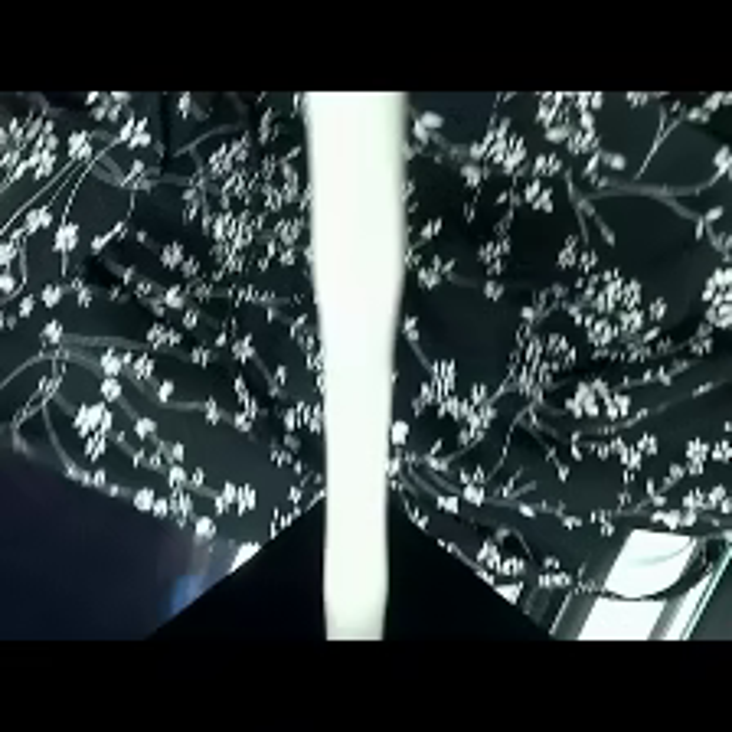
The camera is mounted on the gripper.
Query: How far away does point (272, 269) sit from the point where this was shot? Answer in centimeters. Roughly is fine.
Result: ~28 cm.
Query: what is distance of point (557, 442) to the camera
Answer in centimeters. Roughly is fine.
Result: ~26 cm.
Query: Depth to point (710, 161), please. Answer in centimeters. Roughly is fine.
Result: ~21 cm.
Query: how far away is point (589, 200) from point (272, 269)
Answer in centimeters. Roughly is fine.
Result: ~11 cm.
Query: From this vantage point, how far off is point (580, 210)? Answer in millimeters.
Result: ~233 mm.
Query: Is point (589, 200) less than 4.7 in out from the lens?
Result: No.
